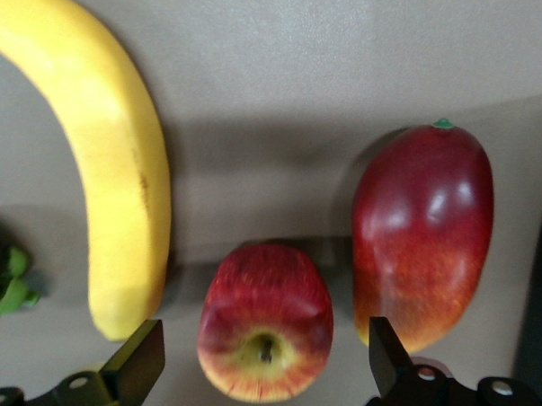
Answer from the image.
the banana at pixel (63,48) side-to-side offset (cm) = left by 8.4
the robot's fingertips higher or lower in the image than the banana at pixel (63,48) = lower
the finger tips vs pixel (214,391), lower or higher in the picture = higher
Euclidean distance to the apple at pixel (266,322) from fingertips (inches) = 0.5
